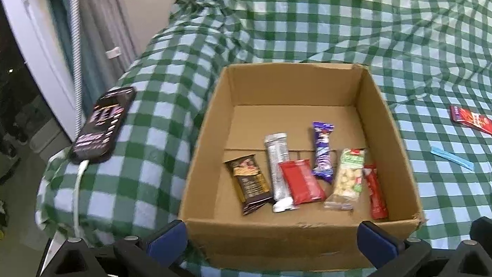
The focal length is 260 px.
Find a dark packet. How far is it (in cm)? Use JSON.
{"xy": [252, 190], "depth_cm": 38.9}
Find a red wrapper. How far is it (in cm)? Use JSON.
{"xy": [305, 190], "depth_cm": 38.4}
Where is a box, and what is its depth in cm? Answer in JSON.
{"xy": [256, 101], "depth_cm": 54.3}
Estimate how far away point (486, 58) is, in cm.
56.6
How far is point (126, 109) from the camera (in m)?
0.348
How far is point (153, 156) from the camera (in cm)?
33.3
